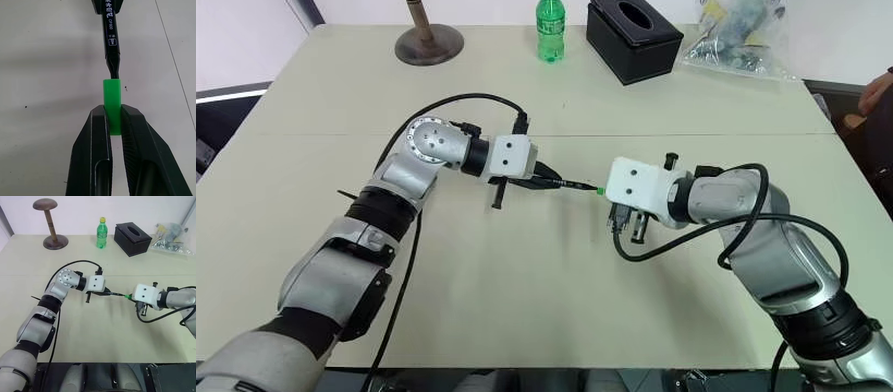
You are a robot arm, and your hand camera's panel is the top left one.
Q: Which has the larger distance to the camera, the marker at [110, 36] or the cap at [112, 106]?
A: marker
Q: wondering how long the cap at [112, 106] is
Measure in millimetres. Just the number.
A: 33
